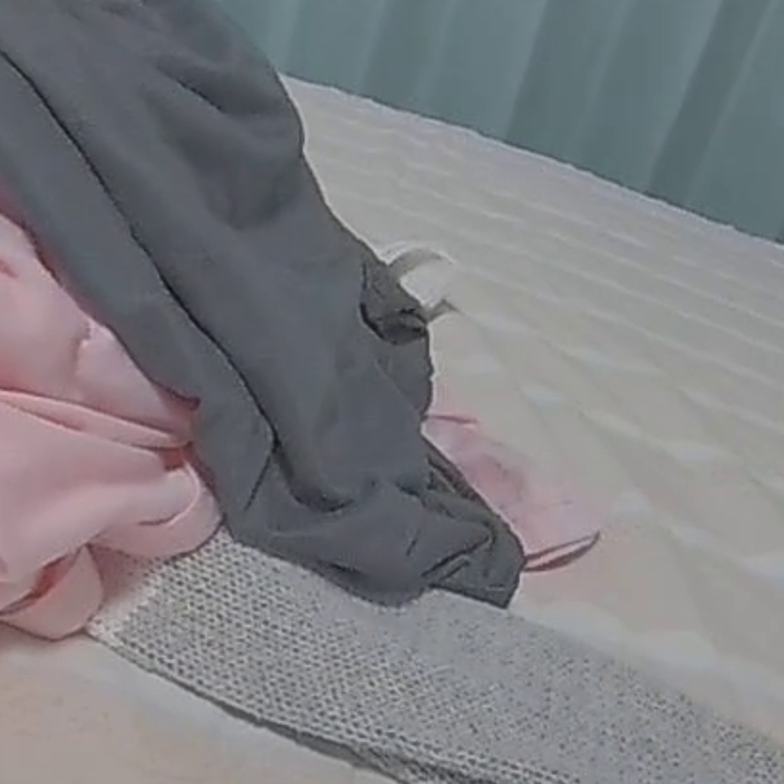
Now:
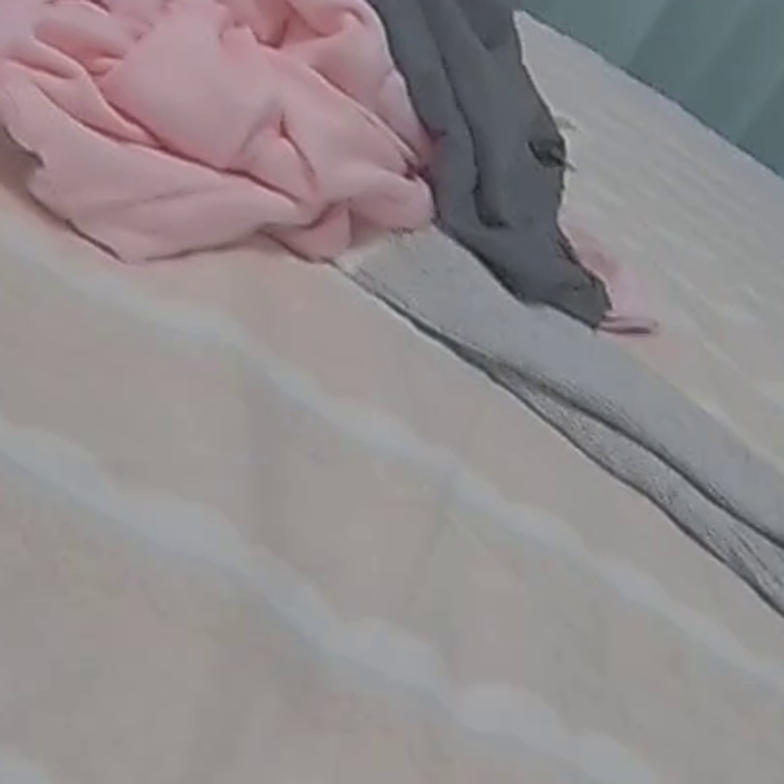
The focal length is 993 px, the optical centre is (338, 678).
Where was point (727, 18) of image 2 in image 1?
[601, 51]
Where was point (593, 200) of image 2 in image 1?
[485, 344]
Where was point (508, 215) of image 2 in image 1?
[337, 486]
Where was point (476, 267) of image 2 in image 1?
[303, 581]
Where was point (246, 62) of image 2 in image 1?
out of view
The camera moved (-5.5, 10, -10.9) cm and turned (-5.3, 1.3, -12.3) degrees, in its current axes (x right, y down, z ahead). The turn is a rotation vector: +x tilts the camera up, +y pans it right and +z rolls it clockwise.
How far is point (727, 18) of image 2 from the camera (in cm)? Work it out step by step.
In image 1: (601, 51)
Lens distortion: too large to triangulate
Depth ≈ 111.2 cm
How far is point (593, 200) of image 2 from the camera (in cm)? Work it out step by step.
In image 1: (485, 344)
Lens distortion: too large to triangulate
Depth ≈ 52.5 cm
